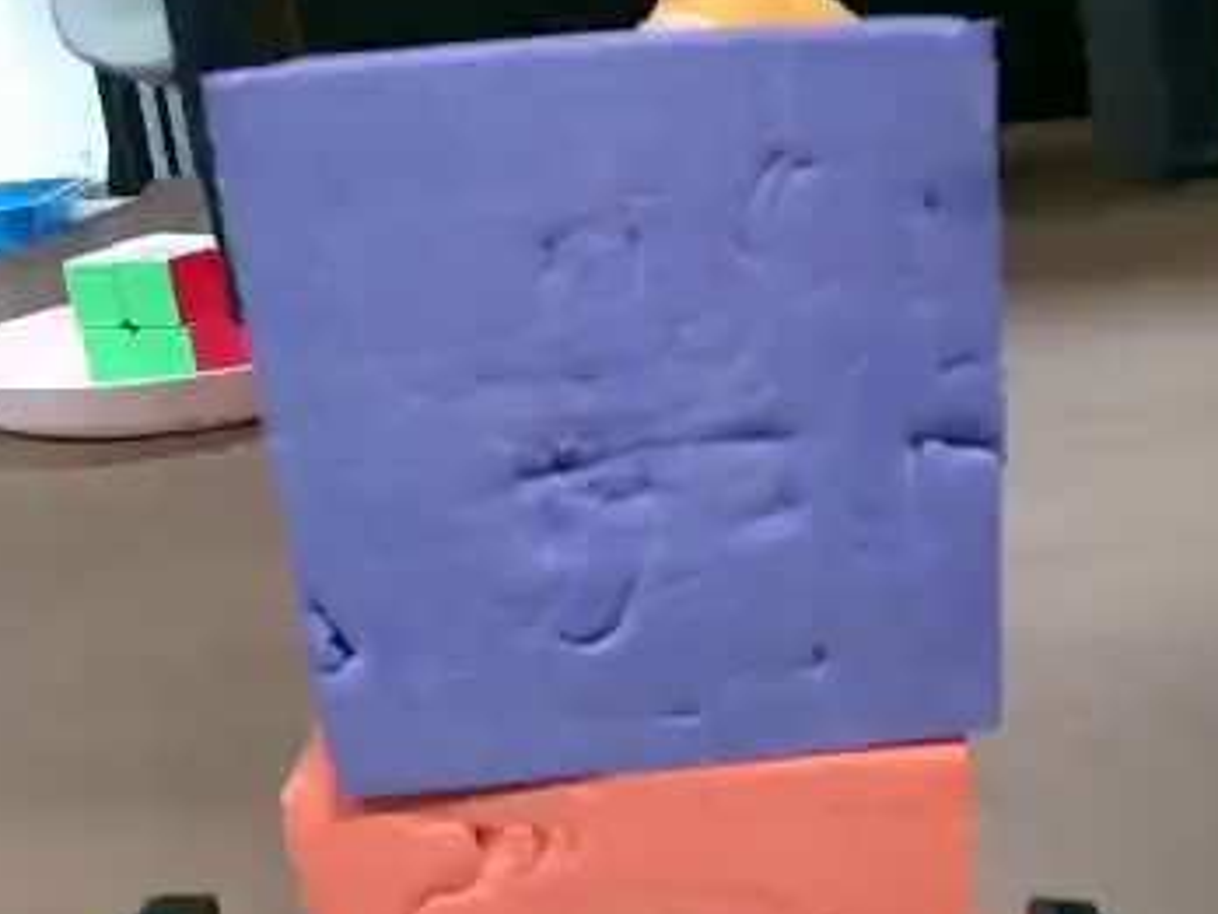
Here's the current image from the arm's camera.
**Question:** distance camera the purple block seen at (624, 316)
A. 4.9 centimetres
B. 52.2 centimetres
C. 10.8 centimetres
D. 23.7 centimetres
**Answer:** C

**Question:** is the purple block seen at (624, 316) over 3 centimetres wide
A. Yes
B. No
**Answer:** A

